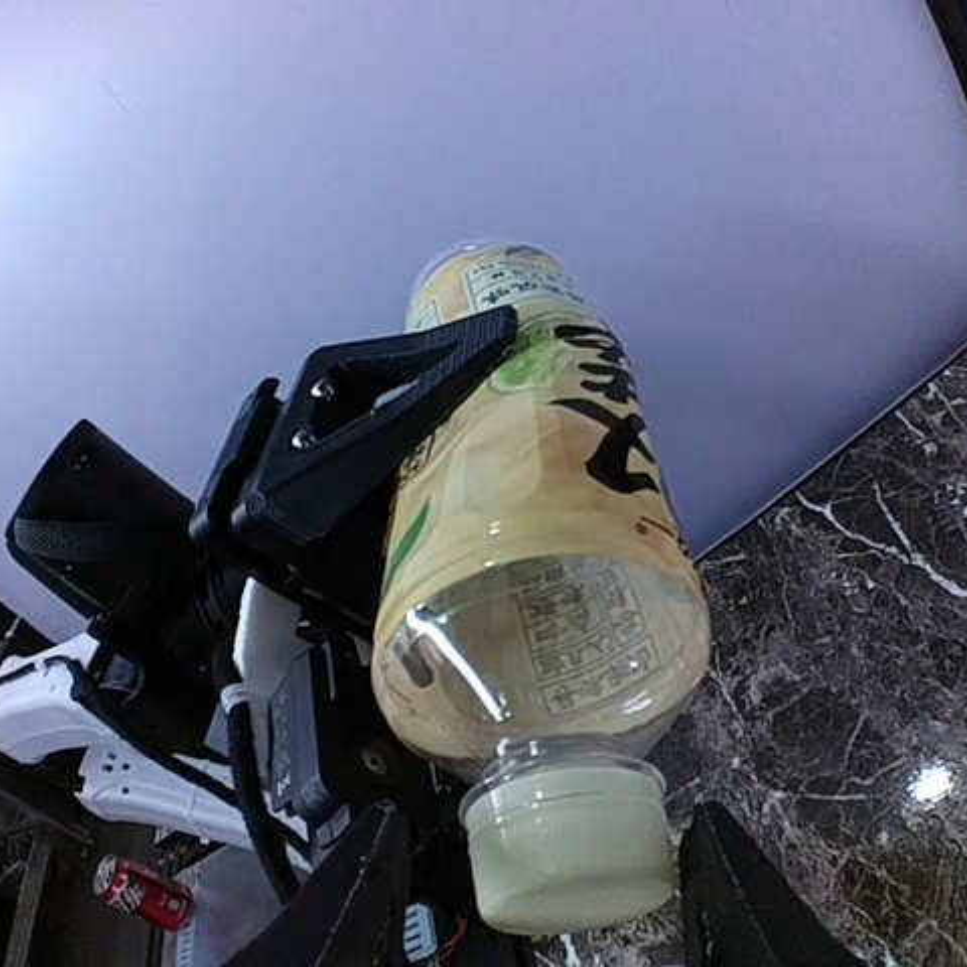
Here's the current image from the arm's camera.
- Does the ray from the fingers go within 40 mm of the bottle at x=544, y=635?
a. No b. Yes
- b
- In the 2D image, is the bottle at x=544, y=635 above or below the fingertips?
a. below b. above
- b
